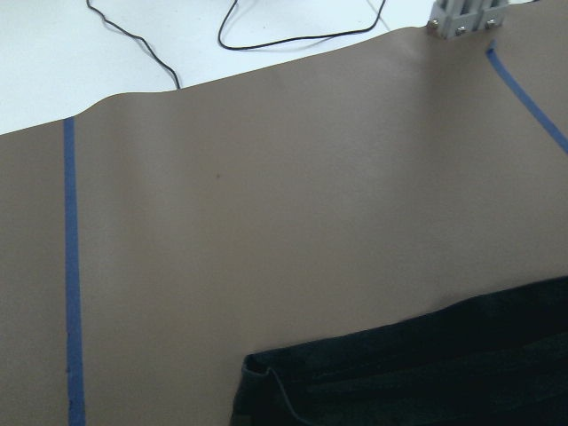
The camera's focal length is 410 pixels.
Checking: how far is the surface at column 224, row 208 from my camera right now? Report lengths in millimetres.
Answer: 325
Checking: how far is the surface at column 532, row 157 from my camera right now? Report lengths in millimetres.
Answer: 332
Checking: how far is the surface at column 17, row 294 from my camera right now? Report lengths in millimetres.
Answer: 296
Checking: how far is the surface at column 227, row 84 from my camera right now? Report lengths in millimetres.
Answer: 400
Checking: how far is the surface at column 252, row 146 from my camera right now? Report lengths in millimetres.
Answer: 356
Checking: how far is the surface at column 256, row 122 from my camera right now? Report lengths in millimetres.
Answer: 371
